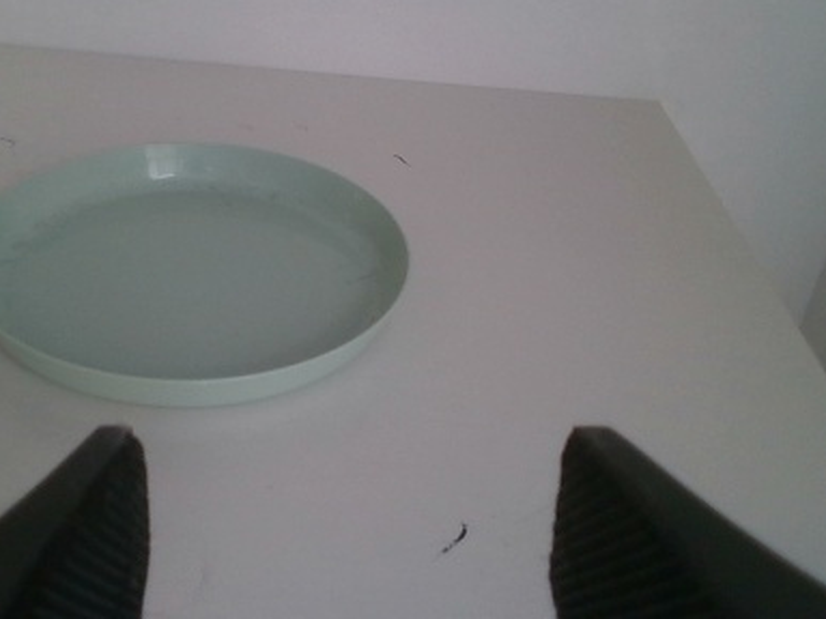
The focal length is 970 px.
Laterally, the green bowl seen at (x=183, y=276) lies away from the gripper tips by 5.9 centimeters to the left.
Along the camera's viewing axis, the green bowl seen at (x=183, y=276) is 41.5 centimeters out.
